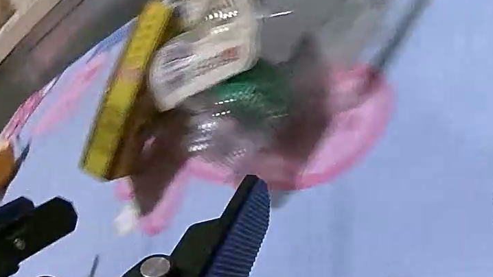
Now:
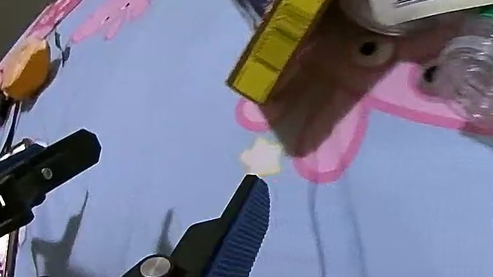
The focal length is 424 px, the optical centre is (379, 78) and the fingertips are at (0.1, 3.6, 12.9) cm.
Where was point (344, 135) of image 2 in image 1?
[169, 198]
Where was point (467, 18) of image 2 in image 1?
[213, 96]
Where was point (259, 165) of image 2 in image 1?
[123, 225]
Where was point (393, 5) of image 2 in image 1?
[166, 93]
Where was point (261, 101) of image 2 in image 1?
[113, 177]
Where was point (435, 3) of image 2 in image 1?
[187, 87]
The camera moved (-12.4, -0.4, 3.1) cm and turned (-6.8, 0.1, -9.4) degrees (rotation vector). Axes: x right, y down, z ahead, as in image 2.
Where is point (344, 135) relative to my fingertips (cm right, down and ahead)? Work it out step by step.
In image 1: (169, 198)
Lens distortion: too large to triangulate
Estimated depth ≈ 21.4 cm
Right of the camera = (x − centre x) × depth ÷ focal length = (344 − 379) × 21.4 ÷ 424 = -1.8 cm
Down from the camera = (y − centre y) × depth ÷ focal length = (135 − 78) × 21.4 ÷ 424 = 2.9 cm
Offset = (right, down, depth) − fingertips = (-1.8, 2.9, 21.4) − (0.1, 3.6, 12.9) = (-1.9, -0.7, 8.5) cm
If I closed now, would that point be between the fingertips? no
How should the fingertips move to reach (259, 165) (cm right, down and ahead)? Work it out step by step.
In image 1: (123, 225)
Lens distortion: too large to triangulate
Estimated depth ≈ 21.8 cm
Right of the camera ≈ -6.5 cm
Down from the camera ≈ 4.7 cm
Offset = (right, down, depth) − fingertips = (-6.5, 4.7, 21.8) − (0.1, 3.6, 12.9) = (-6.6, 1.1, 8.9) cm
If I closed now, would that point be between the fingertips? no
